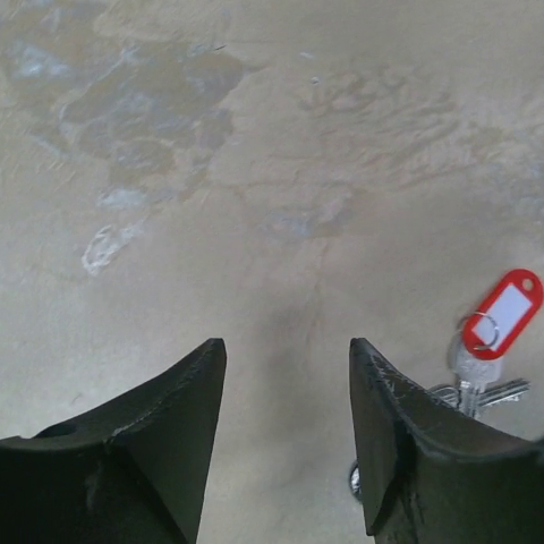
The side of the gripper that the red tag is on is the right.
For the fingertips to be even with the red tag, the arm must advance 43 mm.
